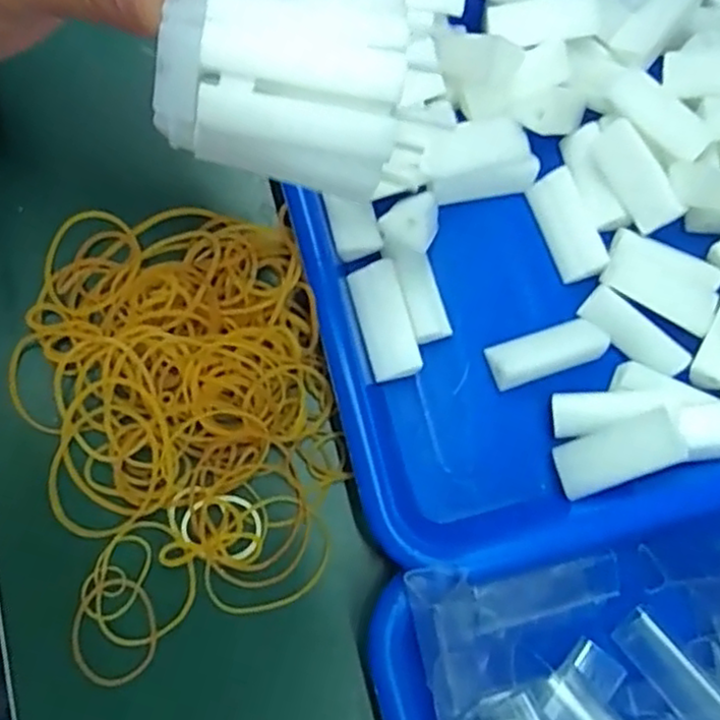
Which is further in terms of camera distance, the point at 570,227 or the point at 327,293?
the point at 570,227

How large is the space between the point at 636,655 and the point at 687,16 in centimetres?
27.2

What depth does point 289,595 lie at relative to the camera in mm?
265

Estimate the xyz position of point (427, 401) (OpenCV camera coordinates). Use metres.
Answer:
(0.027, 0.017, 0.279)

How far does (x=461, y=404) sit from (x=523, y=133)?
11.3 centimetres

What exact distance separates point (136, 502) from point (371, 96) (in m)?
0.179

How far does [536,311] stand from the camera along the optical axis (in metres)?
0.290

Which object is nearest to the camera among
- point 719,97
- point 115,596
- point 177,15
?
point 177,15

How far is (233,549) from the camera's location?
264 mm

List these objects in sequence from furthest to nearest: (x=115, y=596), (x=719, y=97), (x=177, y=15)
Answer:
1. (x=719, y=97)
2. (x=115, y=596)
3. (x=177, y=15)

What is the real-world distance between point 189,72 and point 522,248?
180 millimetres

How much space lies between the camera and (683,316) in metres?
0.284

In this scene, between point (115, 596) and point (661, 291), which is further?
point (661, 291)

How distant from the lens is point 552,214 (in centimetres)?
29.6

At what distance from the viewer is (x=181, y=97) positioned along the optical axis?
0.507 feet

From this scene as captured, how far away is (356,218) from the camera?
0.920 feet

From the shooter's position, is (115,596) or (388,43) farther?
(115,596)

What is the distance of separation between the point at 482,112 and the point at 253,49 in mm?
151

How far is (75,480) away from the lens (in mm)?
265

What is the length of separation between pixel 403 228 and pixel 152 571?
0.519 feet

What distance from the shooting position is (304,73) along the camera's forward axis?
0.155m

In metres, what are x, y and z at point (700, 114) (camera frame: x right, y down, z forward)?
(0.140, -0.101, 0.285)

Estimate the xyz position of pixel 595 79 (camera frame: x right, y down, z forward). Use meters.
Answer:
(0.102, -0.121, 0.299)
